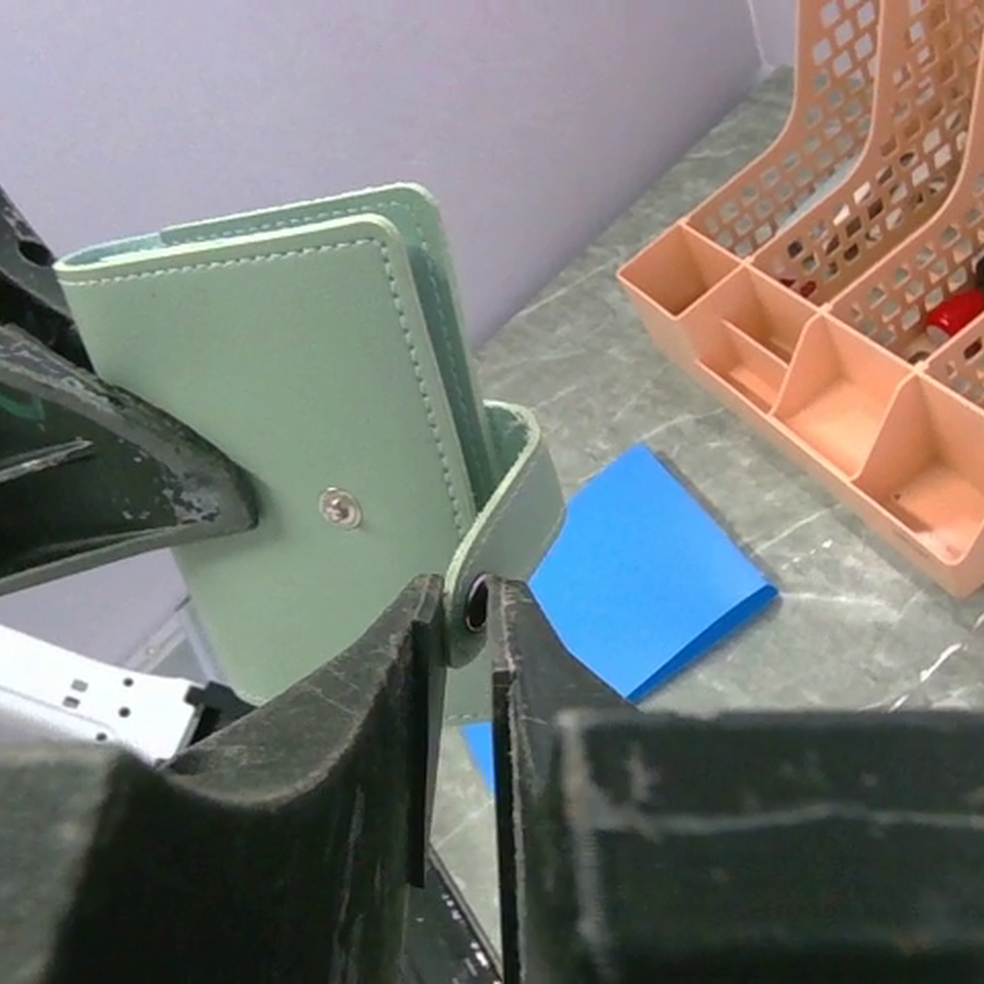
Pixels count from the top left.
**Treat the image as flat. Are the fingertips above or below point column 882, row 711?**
In the image, the fingertips are above point column 882, row 711.

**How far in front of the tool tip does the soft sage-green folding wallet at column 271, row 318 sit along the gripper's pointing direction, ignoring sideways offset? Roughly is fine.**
About 4 centimetres along the axis.

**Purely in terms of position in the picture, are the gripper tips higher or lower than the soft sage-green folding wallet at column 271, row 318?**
In the picture, the gripper tips appear lower than the soft sage-green folding wallet at column 271, row 318.

